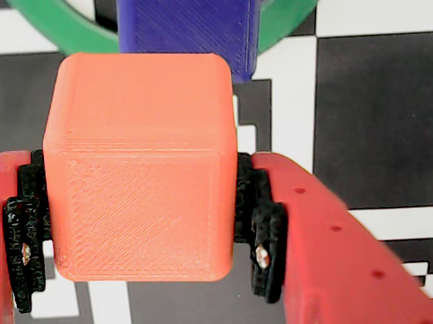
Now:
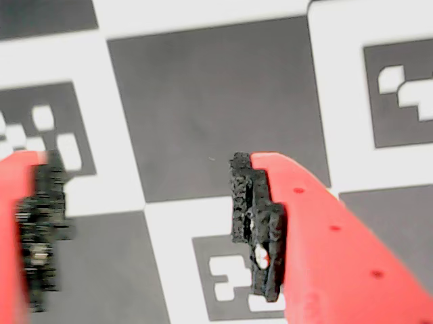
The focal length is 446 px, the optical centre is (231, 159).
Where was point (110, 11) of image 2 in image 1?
out of view
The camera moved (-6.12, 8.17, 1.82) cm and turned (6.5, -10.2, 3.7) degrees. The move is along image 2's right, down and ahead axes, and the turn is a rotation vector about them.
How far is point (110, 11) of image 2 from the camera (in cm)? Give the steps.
In image 1: out of view, so can't triangulate
Estimated depth ≈ 21.1 cm
